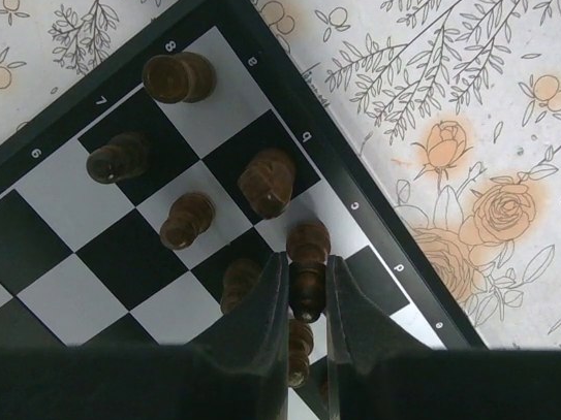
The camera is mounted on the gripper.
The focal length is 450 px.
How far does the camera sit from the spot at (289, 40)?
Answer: about 164 mm
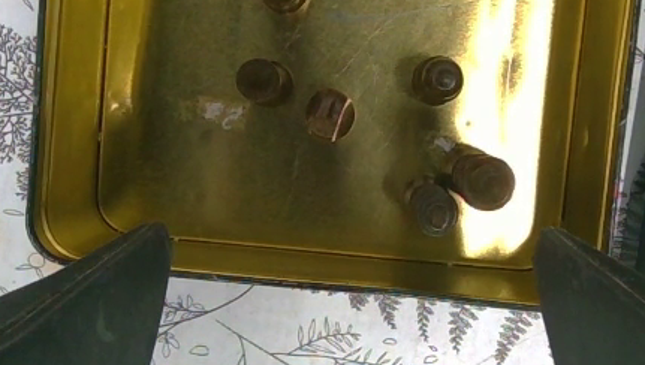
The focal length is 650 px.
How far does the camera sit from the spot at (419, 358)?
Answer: about 241 mm
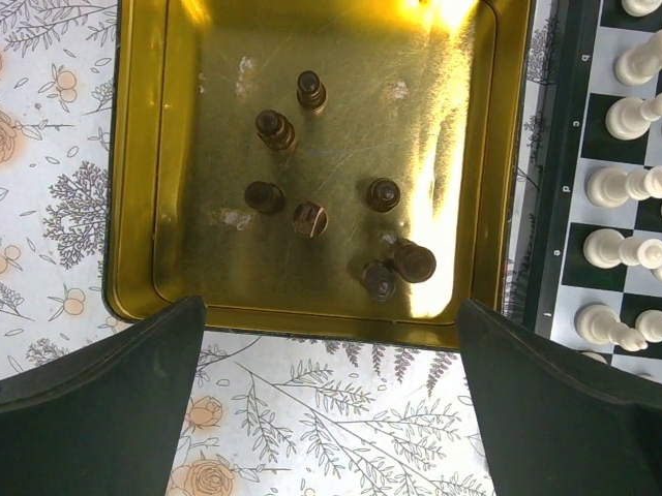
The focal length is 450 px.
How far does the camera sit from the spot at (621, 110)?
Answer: about 205 mm
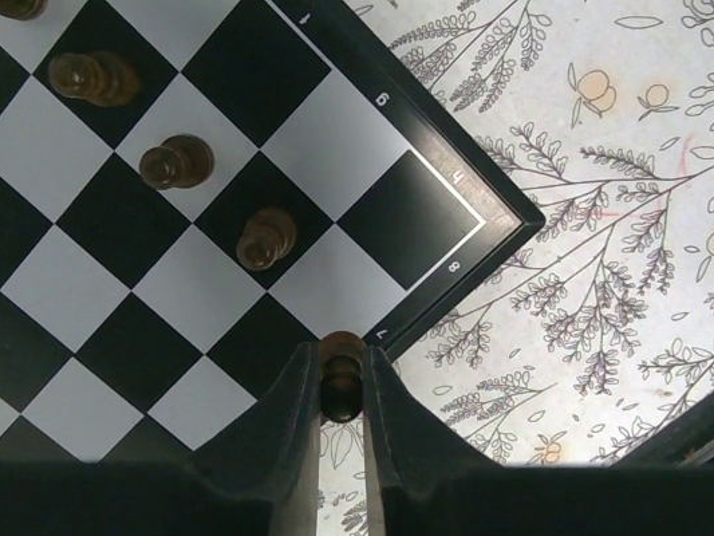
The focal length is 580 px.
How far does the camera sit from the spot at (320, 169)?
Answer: about 174 mm
